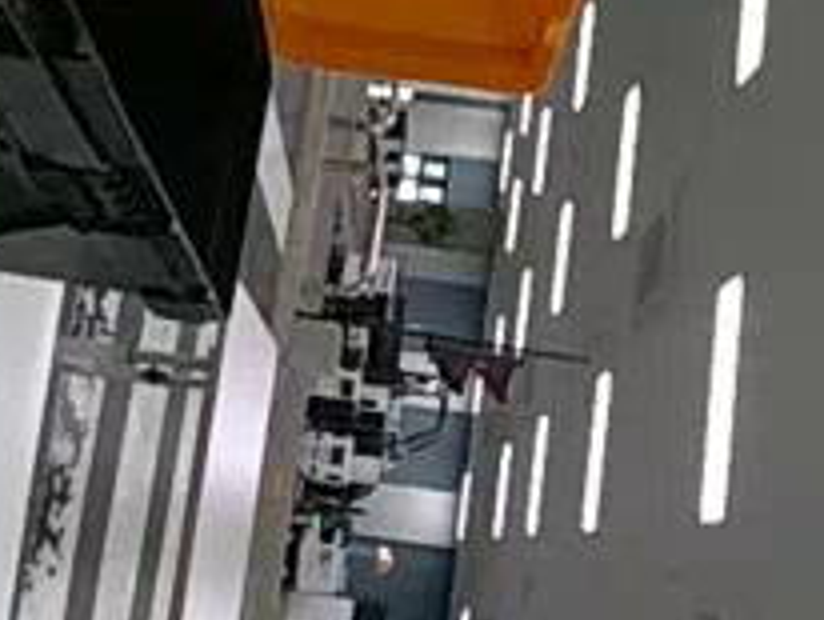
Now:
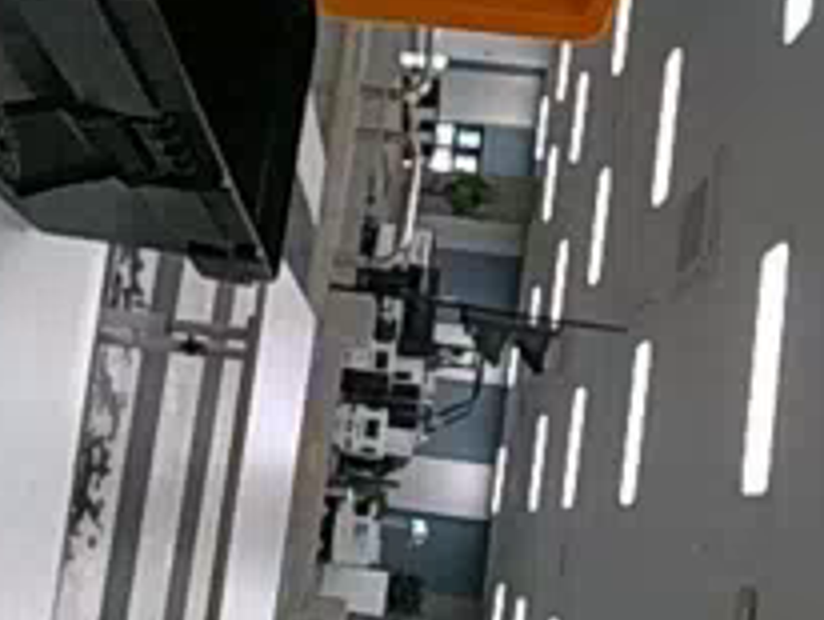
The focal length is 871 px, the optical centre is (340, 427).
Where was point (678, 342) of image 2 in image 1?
[637, 372]
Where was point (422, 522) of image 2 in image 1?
[387, 549]
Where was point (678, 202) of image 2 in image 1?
[637, 234]
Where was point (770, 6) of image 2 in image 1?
[723, 49]
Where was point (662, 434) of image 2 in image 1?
[623, 462]
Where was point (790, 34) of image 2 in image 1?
[741, 77]
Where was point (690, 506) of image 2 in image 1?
[650, 534]
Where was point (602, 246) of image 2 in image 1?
[564, 277]
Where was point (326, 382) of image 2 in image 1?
[290, 409]
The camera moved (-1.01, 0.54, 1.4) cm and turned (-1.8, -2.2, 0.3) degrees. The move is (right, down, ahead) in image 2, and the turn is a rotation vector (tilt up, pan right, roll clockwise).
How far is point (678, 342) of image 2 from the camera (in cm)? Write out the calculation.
In image 1: (637, 372)
Lens distortion: small
Without the rotation = (637, 372) rotated by (1.8, 2.2, -0.3) degrees = (675, 342)
Disparity in x = 675 − 678 = -3 px, too small to triangulate
Depth by eye ≈ 599.1 cm
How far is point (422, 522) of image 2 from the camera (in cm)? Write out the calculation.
In image 1: (387, 549)
Lens distortion: small
Without the rotation = (387, 549) rotated by (1.8, 2.2, -0.3) degrees = (421, 521)
Disparity in x = 421 − 422 = -1 px, too small to triangulate
Depth by eye ≈ 1309.5 cm
